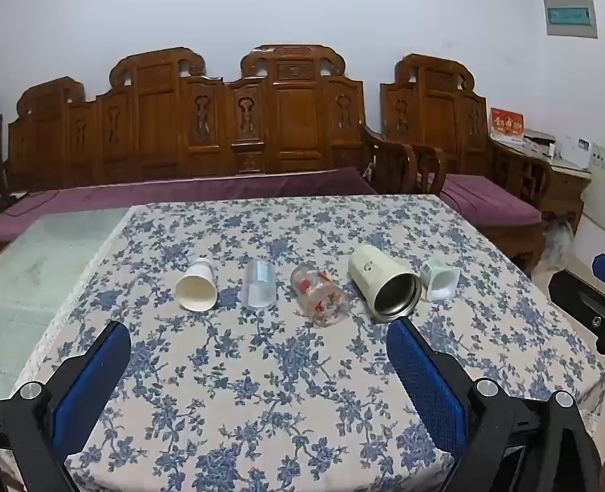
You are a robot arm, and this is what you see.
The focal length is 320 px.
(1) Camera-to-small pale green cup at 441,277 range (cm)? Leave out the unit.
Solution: 54.2
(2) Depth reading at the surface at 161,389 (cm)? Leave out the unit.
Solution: 36.7
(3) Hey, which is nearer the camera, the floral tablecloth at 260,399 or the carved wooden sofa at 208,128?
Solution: floral tablecloth
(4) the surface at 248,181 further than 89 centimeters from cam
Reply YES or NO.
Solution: YES
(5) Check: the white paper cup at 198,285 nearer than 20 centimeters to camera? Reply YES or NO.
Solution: NO
